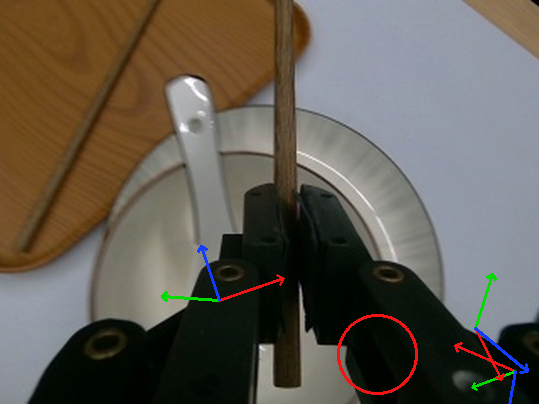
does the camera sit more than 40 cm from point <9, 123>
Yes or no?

no

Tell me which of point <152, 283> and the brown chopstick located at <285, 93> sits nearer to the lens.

brown chopstick located at <285, 93>

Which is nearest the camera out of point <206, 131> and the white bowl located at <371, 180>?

point <206, 131>

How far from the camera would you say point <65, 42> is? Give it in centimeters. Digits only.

23.7

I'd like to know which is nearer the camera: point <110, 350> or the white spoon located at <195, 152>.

point <110, 350>

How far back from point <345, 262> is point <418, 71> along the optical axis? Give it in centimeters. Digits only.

21.1

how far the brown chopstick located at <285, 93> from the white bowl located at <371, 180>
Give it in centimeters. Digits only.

12.6

